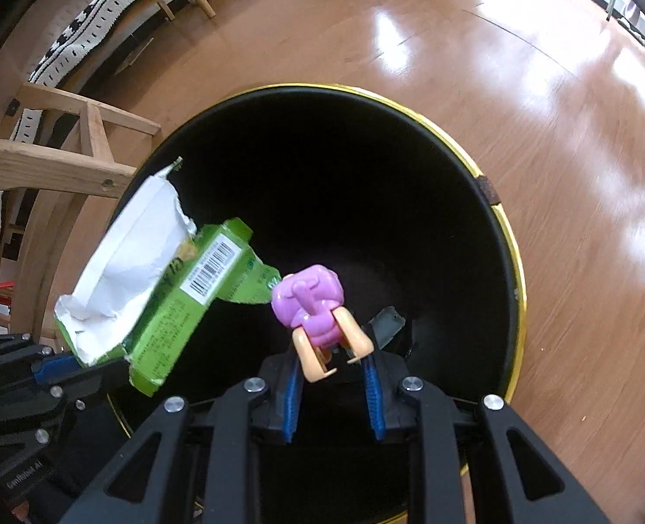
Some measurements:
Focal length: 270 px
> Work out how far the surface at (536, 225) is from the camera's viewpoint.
about 318 millimetres
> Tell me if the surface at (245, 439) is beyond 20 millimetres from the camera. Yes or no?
yes
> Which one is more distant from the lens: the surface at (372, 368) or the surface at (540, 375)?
the surface at (540, 375)
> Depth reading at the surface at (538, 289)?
about 301 millimetres
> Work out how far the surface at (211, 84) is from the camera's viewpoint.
about 543 millimetres
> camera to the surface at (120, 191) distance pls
about 263 millimetres
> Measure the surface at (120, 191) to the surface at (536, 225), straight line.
about 596 millimetres
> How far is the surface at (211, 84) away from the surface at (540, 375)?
about 930 millimetres
